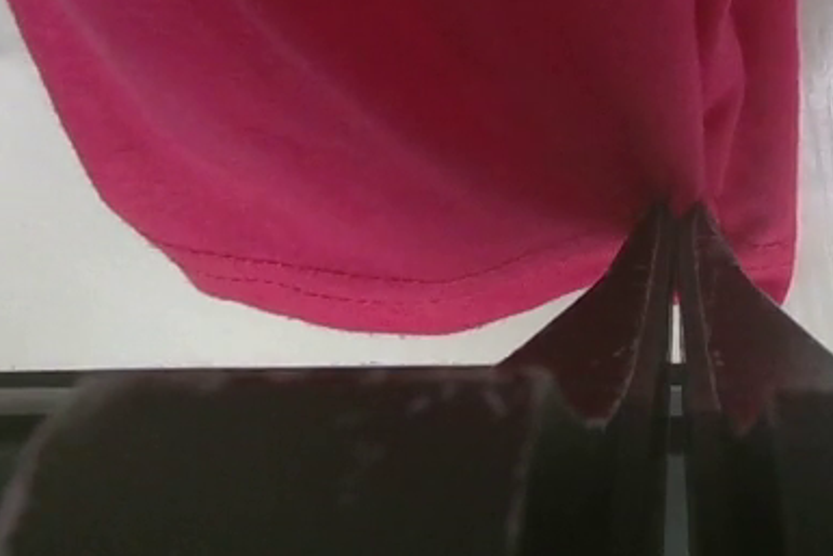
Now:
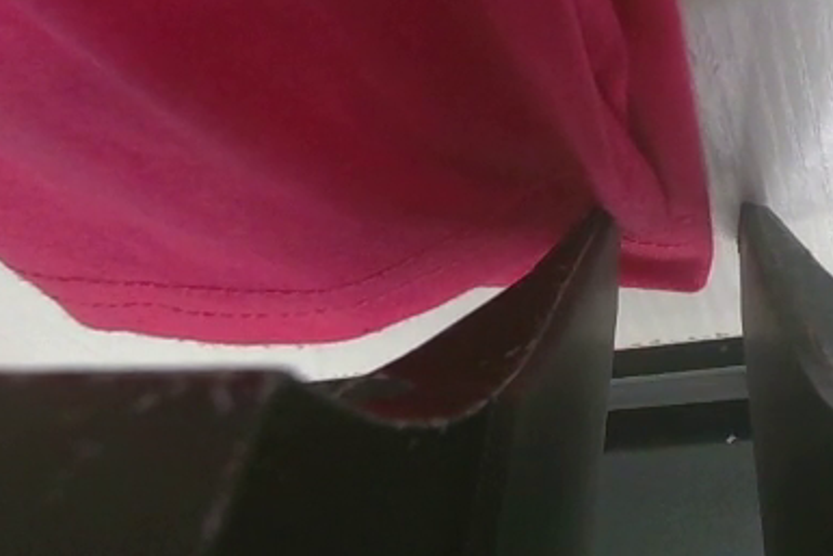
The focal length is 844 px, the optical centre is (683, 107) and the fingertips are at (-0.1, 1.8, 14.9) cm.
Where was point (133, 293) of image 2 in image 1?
[258, 270]
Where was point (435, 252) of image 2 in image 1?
[551, 252]
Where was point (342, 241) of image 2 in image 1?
[481, 236]
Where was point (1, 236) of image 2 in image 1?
[143, 208]
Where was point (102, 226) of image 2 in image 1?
[244, 207]
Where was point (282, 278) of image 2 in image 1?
[406, 267]
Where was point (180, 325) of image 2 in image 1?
[294, 304]
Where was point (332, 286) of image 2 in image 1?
[452, 277]
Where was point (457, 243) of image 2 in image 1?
[572, 245]
